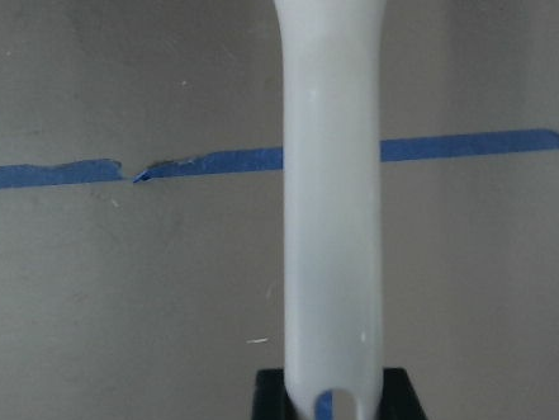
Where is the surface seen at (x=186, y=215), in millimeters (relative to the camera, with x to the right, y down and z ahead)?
(-41, 2, 261)

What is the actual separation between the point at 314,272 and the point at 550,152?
163mm

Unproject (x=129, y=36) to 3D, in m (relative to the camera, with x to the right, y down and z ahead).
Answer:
(-0.060, -0.070, 0.234)

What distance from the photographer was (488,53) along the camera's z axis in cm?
23.8

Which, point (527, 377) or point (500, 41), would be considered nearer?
point (500, 41)

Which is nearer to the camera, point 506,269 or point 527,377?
point 506,269

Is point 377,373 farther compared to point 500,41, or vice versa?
point 500,41

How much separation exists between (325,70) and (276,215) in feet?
0.425

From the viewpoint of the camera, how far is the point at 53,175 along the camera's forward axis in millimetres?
253

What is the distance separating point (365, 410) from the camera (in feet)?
0.466

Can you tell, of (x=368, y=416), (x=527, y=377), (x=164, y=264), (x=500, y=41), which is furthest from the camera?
(x=527, y=377)

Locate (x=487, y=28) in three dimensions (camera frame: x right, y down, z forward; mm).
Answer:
(85, -74, 235)

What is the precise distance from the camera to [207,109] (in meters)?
0.245

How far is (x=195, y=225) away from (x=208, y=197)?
0.014 m

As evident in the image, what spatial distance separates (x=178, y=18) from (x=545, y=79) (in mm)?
154

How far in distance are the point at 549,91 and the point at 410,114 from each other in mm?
60

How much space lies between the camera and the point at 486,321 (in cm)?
28.2

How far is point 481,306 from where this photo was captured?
0.280 m

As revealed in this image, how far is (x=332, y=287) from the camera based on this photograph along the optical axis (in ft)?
0.459

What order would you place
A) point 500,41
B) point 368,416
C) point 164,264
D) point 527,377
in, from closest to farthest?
1. point 368,416
2. point 500,41
3. point 164,264
4. point 527,377

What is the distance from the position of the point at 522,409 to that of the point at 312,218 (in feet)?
0.728

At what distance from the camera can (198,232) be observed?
264mm

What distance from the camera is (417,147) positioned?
9.91 inches
